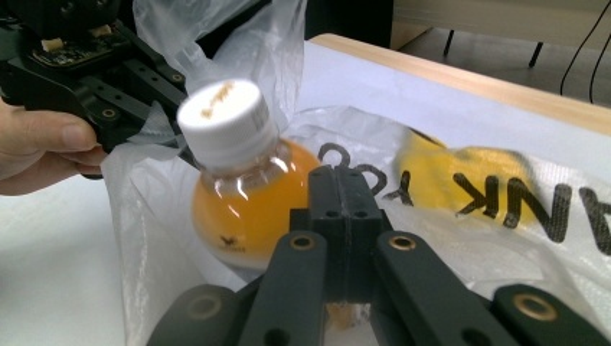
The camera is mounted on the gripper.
Compute the depth of the bottle @ [241, 191] in camera coordinates.

11.1 centimetres.

Depth estimate for point [101, 229], please.

31.8 centimetres.

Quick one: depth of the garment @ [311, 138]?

Garment not visible.

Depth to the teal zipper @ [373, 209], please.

No teal zipper in view.

